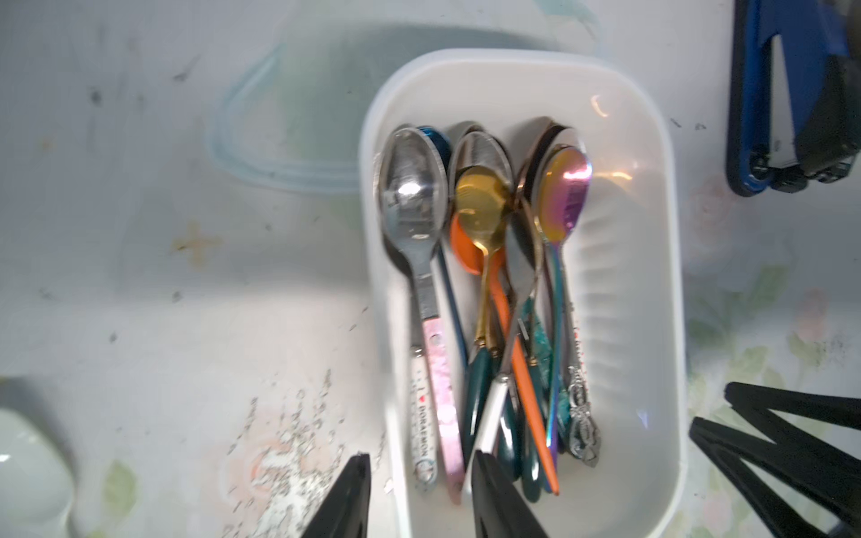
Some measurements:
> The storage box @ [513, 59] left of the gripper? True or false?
False
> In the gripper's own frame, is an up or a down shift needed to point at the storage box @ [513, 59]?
Up
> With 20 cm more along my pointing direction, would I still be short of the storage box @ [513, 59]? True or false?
False
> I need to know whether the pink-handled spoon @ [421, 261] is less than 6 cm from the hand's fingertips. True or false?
False
